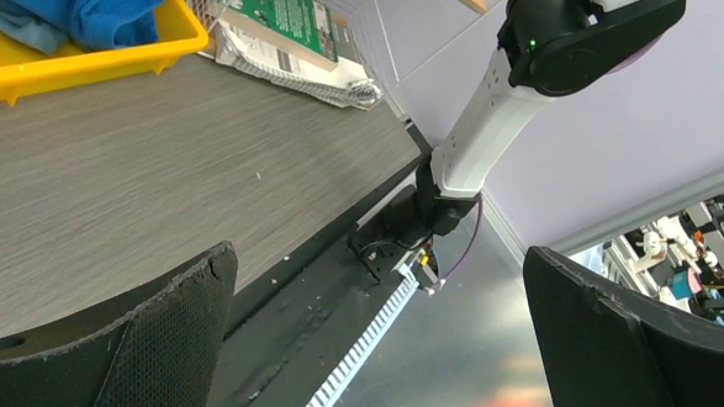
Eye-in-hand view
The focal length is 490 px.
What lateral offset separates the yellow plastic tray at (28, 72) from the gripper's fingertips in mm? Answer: 284 millimetres left.
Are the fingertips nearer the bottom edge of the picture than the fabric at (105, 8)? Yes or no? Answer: Yes.
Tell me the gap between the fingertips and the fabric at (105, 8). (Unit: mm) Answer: 443 millimetres.
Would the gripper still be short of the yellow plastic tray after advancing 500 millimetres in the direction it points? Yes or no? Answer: No.
